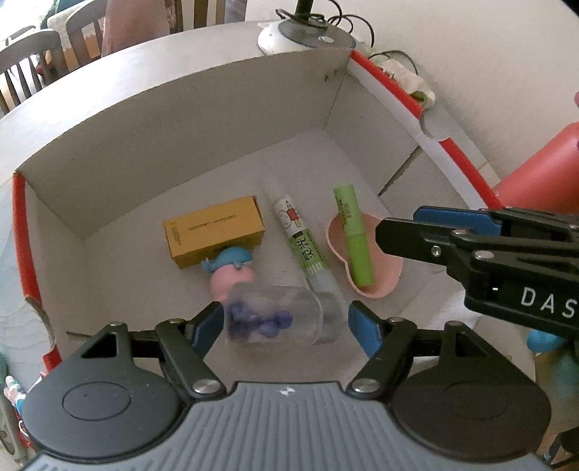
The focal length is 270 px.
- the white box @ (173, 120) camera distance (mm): 160
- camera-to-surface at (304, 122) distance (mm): 250
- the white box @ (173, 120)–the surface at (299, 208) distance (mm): 127
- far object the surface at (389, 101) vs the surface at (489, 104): surface at (489, 104)
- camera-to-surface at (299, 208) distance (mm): 235
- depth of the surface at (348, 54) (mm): 187
